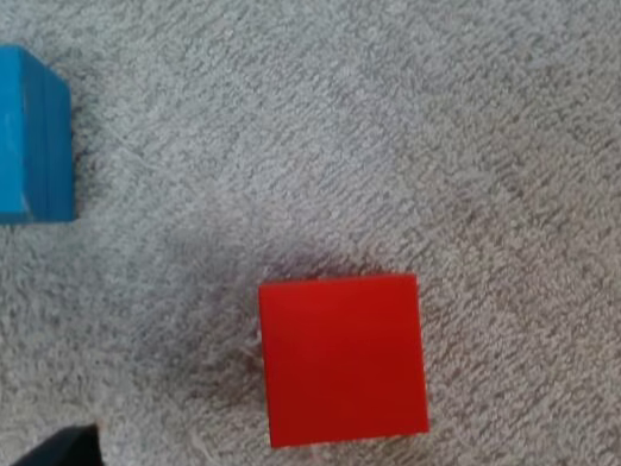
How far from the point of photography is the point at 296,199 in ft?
0.715

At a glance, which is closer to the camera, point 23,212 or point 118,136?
point 23,212

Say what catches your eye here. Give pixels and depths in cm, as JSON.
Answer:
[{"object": "red cube", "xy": [343, 358], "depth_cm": 17.7}]

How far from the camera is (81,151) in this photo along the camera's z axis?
8.49 inches

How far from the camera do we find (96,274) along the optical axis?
213mm

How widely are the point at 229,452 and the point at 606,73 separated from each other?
6.38 inches

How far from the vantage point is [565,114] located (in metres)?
0.224

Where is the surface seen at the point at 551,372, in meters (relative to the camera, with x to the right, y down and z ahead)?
(0.073, 0.042, 0.218)

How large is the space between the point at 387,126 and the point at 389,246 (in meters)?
0.037

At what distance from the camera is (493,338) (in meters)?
0.218

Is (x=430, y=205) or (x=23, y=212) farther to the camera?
(x=430, y=205)

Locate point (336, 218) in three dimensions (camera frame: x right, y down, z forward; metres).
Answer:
(0.008, -0.004, 0.218)

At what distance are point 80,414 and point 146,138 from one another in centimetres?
8.2

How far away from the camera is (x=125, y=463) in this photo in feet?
0.683

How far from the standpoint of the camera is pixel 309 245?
21.7 cm

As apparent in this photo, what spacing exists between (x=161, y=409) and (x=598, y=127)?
0.515 feet

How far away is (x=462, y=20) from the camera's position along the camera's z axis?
224 mm
